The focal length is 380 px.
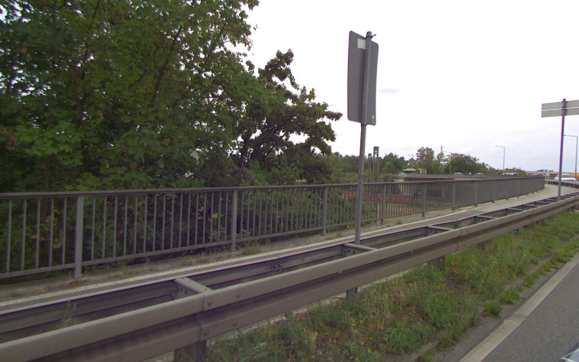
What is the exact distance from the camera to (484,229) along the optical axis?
5.94 m

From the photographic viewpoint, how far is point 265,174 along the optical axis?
32.6 feet

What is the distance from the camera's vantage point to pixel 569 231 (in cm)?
878

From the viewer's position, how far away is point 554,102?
11969 mm

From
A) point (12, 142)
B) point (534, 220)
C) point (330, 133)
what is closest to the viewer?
point (12, 142)

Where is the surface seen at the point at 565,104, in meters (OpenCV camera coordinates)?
(8.13, -2.20, 11.72)

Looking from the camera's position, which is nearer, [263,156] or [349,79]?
[349,79]

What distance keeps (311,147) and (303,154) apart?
7.57ft

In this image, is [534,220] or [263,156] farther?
[263,156]

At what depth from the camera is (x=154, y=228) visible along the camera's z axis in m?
7.84

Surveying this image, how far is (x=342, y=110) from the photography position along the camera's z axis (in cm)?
1136

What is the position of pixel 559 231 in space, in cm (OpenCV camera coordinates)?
(603, 108, 897)

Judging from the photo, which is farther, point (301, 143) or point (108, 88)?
point (301, 143)

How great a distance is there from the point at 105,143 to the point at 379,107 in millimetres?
4536

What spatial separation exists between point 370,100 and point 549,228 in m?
6.93

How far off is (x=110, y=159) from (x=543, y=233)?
8744 mm

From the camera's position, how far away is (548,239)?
7.94 meters

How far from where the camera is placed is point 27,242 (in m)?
11.0

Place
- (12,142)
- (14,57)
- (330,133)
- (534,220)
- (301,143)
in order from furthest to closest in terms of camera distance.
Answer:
(301,143)
(330,133)
(534,220)
(14,57)
(12,142)

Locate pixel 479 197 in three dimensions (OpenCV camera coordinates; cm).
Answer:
(712, 59, 1484)

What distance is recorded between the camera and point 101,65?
230 inches

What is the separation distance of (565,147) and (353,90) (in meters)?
10.6

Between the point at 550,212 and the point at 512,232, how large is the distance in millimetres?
2707
